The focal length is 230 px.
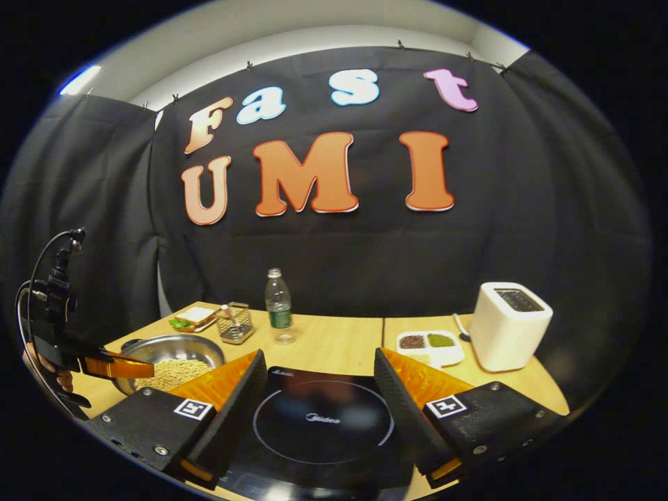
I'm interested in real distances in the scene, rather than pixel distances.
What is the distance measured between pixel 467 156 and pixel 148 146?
1.372 metres

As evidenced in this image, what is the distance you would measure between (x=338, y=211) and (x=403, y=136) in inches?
12.66

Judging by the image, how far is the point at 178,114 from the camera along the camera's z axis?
26.02 inches

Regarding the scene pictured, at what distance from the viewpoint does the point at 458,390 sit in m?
0.080

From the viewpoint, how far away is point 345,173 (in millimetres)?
595

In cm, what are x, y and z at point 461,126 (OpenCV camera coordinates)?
(39.9, -42.9, 49.8)

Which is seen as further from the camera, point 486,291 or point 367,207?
point 367,207

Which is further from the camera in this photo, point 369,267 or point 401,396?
point 369,267

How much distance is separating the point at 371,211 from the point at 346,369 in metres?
0.471

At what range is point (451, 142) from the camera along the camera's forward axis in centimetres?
52.1

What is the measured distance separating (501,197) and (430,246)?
0.311 metres

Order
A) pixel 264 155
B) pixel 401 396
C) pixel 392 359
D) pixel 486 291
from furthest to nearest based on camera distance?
pixel 264 155 → pixel 486 291 → pixel 392 359 → pixel 401 396

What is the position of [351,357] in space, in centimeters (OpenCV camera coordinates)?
(4.6, 28.4, 46.7)

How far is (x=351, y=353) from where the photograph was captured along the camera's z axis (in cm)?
48.4

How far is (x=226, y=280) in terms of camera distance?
771 mm

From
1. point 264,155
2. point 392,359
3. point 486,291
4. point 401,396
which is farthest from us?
point 264,155

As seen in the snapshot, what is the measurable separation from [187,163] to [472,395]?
3.319ft

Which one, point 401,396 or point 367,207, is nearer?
point 401,396

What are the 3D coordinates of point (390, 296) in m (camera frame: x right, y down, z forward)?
(0.183, 0.168, 0.691)

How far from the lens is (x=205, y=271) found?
78.0cm

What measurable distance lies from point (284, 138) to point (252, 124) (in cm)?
15.1

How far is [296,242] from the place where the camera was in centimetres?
68.3

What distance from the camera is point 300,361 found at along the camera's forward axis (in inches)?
17.72
